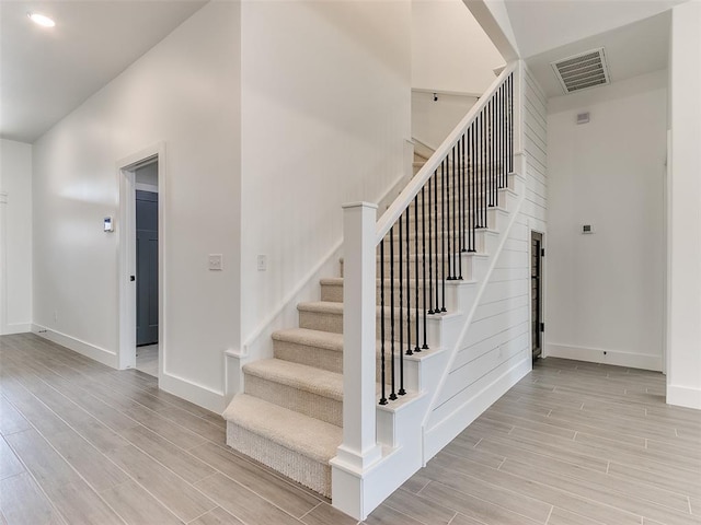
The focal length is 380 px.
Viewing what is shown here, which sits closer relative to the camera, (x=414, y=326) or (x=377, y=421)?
(x=377, y=421)

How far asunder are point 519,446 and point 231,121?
293cm

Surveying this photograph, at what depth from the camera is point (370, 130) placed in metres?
3.97

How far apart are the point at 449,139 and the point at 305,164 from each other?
1.24 metres

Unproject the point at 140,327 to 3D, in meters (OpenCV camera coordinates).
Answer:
(-2.95, 0.92, 5.32)

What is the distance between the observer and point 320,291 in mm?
3385

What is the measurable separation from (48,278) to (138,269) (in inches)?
65.1

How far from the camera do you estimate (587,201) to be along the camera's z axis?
446 cm

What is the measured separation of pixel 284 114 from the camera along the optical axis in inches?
119

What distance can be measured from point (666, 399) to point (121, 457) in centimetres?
398

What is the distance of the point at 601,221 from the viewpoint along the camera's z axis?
4.36 metres

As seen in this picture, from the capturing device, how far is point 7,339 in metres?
5.73

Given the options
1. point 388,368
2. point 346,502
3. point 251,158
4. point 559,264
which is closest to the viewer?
point 346,502

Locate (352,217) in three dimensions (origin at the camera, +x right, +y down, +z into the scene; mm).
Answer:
(8, -210, 1748)

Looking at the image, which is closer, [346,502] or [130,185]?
[346,502]

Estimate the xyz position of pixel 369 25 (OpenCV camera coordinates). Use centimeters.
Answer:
(20, -247, 393)

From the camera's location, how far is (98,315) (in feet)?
14.6

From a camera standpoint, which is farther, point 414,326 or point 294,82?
point 294,82

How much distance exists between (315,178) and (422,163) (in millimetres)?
2338

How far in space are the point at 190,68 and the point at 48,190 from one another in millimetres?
4159

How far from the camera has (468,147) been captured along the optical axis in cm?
301

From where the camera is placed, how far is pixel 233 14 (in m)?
2.75

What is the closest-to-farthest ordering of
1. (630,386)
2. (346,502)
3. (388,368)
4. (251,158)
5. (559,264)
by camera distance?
(346,502) < (388,368) < (251,158) < (630,386) < (559,264)
